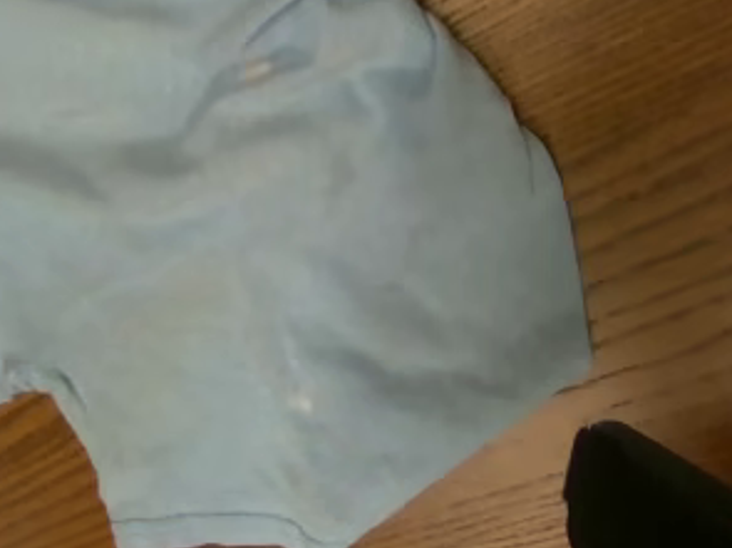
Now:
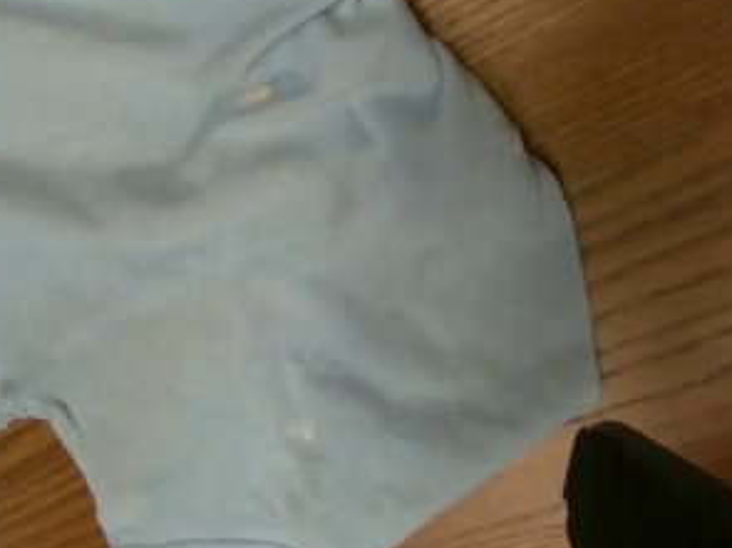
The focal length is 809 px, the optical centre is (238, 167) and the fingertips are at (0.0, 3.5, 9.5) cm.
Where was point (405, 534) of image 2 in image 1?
[401, 504]
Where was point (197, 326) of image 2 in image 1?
[198, 299]
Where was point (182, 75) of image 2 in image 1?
[184, 51]
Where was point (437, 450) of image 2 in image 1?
[432, 420]
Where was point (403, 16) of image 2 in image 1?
out of view
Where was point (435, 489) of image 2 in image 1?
[430, 459]
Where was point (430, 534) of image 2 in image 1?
[425, 504]
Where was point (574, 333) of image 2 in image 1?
[565, 304]
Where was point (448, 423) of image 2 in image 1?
[443, 393]
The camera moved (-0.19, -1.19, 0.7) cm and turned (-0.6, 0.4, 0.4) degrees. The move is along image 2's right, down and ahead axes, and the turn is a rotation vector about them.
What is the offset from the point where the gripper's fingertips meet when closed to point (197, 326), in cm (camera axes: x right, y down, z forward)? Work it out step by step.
Same point in image 1: (198, 299)
Lens distortion: small
With the camera's turn undone = (198, 299) rotated by (0.6, -0.4, -0.4) degrees = (193, 291)
Shift in y = 291 - 326 = -35 px
Pixels from centre = 291 - 167 = 124 px
Depth = (focal length * move down - pixels from centre * move ahead) / shift = (809 * (-1.19) - 124 * 0.7) / (-35) = (-962.71 - 86.8) / (-35) = -1049.51 / (-35) = 30.0 cm
Right of the camera = (x - centre x) * depth / focal length = (197 - 238) * 30.0 / 809 = -1.5 cm
Down from the camera = (y - centre y) * depth / focal length = (326 - 167) * 30.0 / 809 = 5.9 cm
Offset = (right, down, depth) - fingertips = (-1.5, 5.9, 30.0) - (0.0, 3.5, 9.5) = (-1.5, 2.4, 20.5) cm
If I closed now, would that point be between the fingertips? no
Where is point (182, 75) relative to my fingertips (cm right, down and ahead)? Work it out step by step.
Same point in image 1: (184, 51)
Lens distortion: small
With the camera's turn undone = (184, 51) rotated by (0.6, -0.4, -0.4) degrees = (177, 43)
Shift in y = 43 - 75 = -32 px
Pixels from centre = 43 - 167 = -124 px
Depth = (focal length * move down - pixels from centre * move ahead) / shift = (809 * (-1.19) - (-124) * 0.7) / (-32) = (-962.71 - (-86.8)) / (-32) = -875.91 / (-32) = 27.4 cm
Right of the camera = (x - centre x) * depth / focal length = (182 - 238) * 27.4 / 809 = -1.9 cm
Down from the camera = (y - centre y) * depth / focal length = (75 - 167) * 27.4 / 809 = -3.1 cm
Offset = (right, down, depth) - fingertips = (-1.9, -3.1, 27.4) - (0.0, 3.5, 9.5) = (-1.9, -6.6, 17.9) cm
If I closed now, would that point be between the fingertips? no
